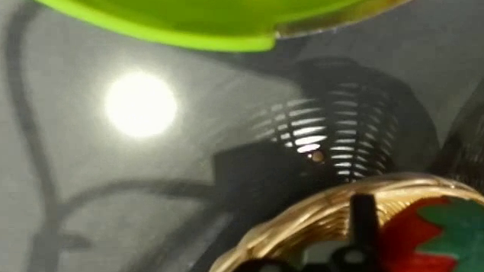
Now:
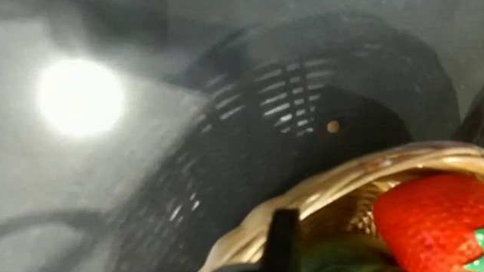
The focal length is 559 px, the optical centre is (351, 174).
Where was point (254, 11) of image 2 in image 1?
[237, 63]
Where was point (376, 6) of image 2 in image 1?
[349, 50]
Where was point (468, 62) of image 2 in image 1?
[442, 92]
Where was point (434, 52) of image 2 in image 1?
[408, 86]
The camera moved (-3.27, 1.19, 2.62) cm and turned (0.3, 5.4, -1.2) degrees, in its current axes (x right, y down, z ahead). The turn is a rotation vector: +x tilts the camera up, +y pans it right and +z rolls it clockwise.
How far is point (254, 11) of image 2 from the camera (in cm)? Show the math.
In image 1: (237, 63)
Lens distortion: small
Without the rotation = (237, 63) rotated by (-0.3, -5.4, 1.2) degrees = (183, 60)
Shift in x = 183 - 254 = -71 px
Pixels from centre = 183 - 351 = -168 px
Depth = (focal length * move right - pixels from centre * move ahead) / shift = (559 * (-3.27) - (-168) * 2.62) / (-71) = (-1827.93 - (-440.16)) / (-71) = -1387.77 / (-71) = 19.5 cm
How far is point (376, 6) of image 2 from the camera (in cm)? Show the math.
In image 1: (349, 50)
Lens distortion: small
Without the rotation = (349, 50) rotated by (-0.3, -5.4, 1.2) degrees = (299, 52)
Shift in x = 299 - 376 = -77 px
Pixels from centre = 299 - 351 = -52 px
Depth = (focal length * move right - pixels from centre * move ahead) / shift = (559 * (-3.27) - (-52) * 2.62) / (-77) = (-1827.93 - (-136.24)) / (-77) = -1691.69 / (-77) = 22.0 cm
